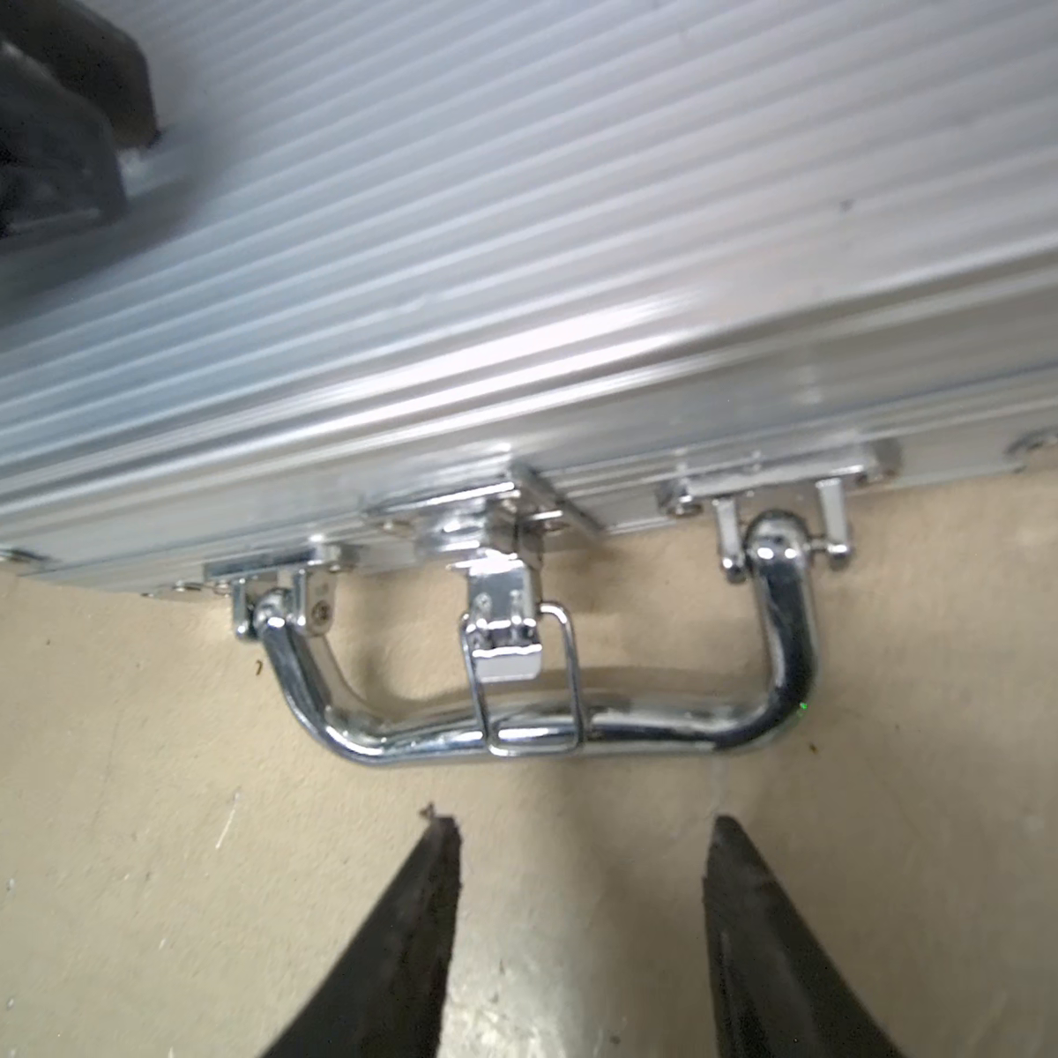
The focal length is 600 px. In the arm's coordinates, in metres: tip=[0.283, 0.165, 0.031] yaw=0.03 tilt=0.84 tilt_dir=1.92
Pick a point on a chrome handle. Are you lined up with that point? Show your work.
Chrome handle: pixel (518, 721)
Going straight down, the gripper lands at: (622, 843)
Error right in the picture ≈ -0.019 m
Error up in the picture ≈ 0.021 m
Picture right, in the arm's axes = (cos(yaw), sin(yaw)) = (cos(0.03), sin(0.03)) = (1.000, 0.030)
Picture up, in the arm's axes = (-sin(yaw), cos(yaw)) = (-0.030, 1.000)
Move = error right · picture right + error up · picture up = -0.019 · (1.000, 0.030) + 0.021 · (-0.030, 1.000) = (-0.020, 0.020) m
Goal = tip + move = (0.283, 0.165) + (-0.020, 0.020) = (0.263, 0.185) m
Distance to move = √((-0.020)² + 0.020²) = 0.028 m
Lined up (within 0.02 m)? 0.028 ≥ 0.02, so no
